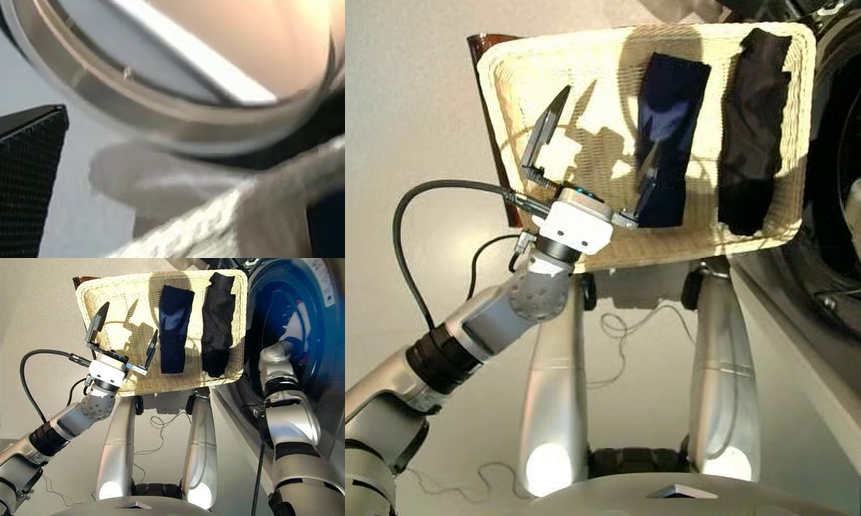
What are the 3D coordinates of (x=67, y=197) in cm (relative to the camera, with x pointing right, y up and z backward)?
(-14.6, -9.5, -76.7)

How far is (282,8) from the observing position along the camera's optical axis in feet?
1.032

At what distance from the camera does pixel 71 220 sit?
0.738 m

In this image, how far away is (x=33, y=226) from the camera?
0.099 meters

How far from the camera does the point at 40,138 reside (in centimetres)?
10.1

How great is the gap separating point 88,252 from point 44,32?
1.273ft

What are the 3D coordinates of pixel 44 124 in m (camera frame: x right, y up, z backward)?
(-0.024, 0.001, -0.103)

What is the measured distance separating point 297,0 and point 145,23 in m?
0.110

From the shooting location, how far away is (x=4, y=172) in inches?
3.50

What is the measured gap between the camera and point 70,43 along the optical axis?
388 millimetres

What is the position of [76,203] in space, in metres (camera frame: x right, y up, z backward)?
(-0.130, -0.100, -0.754)

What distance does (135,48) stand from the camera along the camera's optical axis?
1.240ft

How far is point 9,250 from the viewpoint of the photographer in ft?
0.296

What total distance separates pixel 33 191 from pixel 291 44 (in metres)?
0.257

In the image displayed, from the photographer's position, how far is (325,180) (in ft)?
1.013
